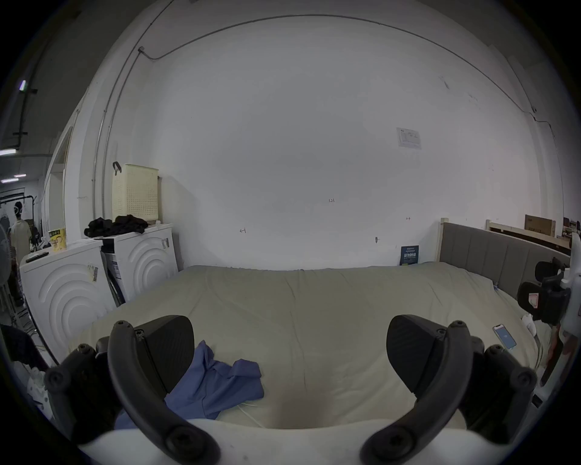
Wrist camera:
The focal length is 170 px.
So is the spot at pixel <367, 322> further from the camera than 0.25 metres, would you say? yes
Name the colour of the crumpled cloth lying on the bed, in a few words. blue
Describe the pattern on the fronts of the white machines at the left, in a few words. concentric circular rings
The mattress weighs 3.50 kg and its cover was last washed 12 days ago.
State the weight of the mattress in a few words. 3.50 kg
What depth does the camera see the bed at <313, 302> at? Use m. 0.725 metres
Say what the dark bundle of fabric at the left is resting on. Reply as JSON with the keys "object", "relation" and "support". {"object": "dark bundle of fabric", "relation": "on", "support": "white machine"}
